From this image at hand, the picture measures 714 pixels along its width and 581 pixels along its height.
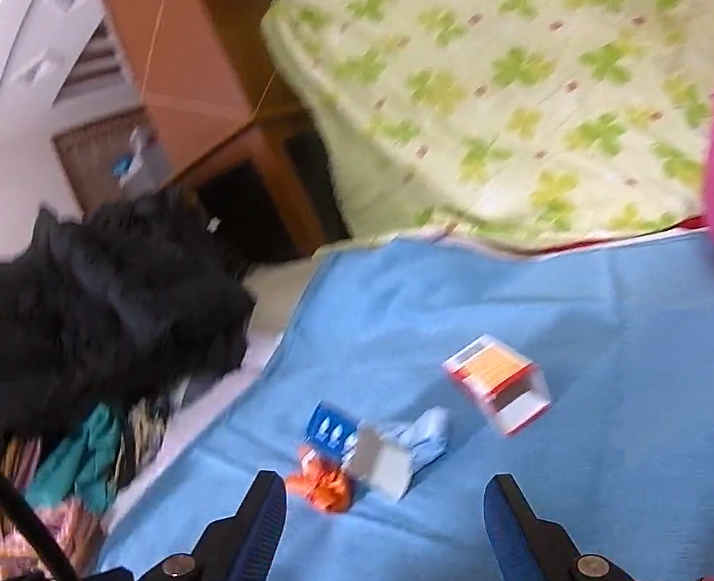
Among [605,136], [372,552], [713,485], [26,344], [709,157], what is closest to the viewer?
[713,485]

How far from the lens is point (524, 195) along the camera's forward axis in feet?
2.568

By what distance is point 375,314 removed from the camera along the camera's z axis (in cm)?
67.7

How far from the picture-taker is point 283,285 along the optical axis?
37.16 inches

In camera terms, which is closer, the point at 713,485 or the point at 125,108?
the point at 713,485

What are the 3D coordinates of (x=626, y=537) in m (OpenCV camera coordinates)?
(0.160, 0.140, 0.193)

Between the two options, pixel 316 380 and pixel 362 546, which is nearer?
pixel 362 546

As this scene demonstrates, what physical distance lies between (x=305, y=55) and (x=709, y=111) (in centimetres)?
92.1

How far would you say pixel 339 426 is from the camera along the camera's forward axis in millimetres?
338

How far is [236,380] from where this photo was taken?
751 millimetres

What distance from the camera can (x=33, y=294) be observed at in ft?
2.471

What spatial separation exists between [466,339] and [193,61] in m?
1.030

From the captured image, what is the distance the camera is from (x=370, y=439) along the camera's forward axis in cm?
31.5

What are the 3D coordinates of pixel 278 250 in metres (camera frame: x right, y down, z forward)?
(-0.211, -0.110, 1.166)

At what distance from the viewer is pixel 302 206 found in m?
1.097

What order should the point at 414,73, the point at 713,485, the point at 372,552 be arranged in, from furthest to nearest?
the point at 414,73 → the point at 372,552 → the point at 713,485

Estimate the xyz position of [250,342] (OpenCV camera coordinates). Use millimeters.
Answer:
(-215, 101, 861)

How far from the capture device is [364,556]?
0.915 ft

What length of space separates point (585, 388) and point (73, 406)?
71.9 cm

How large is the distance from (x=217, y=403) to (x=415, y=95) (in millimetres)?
782

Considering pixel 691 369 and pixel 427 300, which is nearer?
pixel 691 369

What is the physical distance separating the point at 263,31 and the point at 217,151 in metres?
0.386

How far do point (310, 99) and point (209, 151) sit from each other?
0.301 meters
